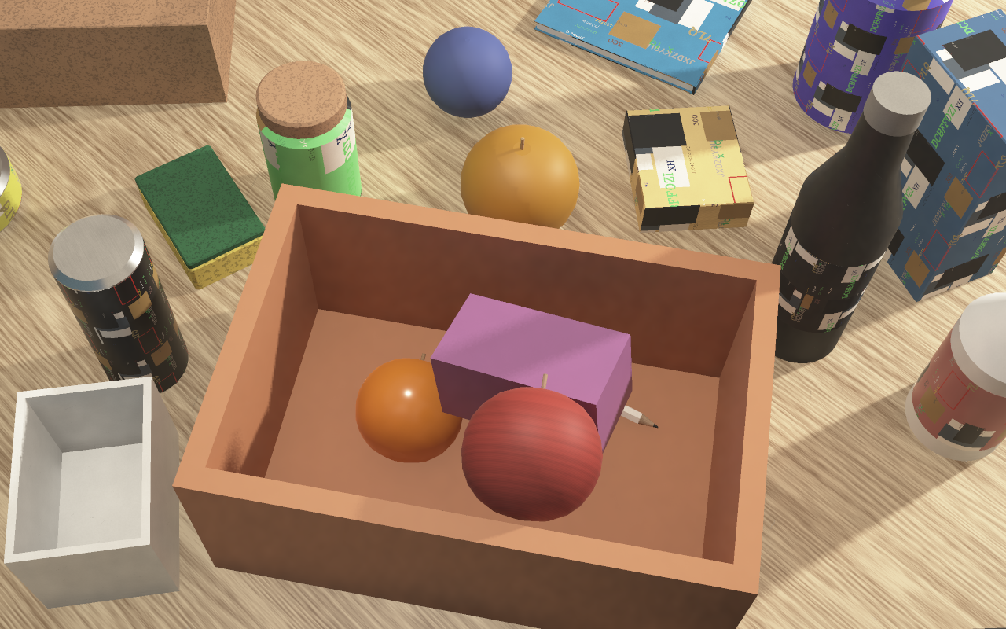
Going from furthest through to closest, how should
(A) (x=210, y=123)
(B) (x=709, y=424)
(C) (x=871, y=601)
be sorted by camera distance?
(A) (x=210, y=123) > (B) (x=709, y=424) > (C) (x=871, y=601)

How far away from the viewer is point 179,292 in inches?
31.53

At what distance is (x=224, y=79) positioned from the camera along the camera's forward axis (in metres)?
0.884

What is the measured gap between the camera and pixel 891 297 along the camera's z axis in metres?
0.814

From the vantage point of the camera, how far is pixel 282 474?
0.728 metres

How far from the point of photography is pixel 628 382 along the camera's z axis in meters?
0.675

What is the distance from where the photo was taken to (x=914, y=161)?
760 mm

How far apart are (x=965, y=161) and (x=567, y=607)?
361 mm

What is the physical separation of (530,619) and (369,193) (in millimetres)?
337

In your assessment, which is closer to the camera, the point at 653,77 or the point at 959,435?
the point at 959,435

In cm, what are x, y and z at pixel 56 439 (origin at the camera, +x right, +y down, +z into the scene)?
(-27.4, 7.7, 71.7)

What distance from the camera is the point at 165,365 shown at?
735 millimetres

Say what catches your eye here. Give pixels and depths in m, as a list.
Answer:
- box (686, 169): 0.832 m

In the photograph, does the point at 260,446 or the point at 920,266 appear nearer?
the point at 260,446

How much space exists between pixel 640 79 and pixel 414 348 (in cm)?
29.9

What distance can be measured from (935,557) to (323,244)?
1.386 ft

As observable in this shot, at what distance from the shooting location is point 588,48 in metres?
0.930

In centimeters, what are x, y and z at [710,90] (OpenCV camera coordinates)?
(16.2, -17.5, 91.2)
